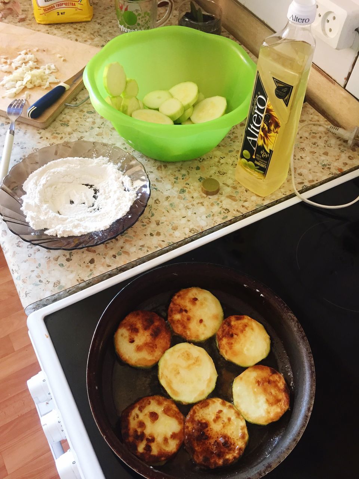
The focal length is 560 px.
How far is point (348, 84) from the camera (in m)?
0.856
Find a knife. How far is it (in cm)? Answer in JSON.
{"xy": [51, 96], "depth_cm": 90.8}
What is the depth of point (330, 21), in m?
0.791
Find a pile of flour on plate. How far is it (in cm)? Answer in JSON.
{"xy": [76, 196], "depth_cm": 77.8}
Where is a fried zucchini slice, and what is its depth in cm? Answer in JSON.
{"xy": [153, 429], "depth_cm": 61.0}
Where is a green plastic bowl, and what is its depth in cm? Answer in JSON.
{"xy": [168, 71], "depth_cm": 94.6}
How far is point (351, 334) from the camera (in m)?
0.698
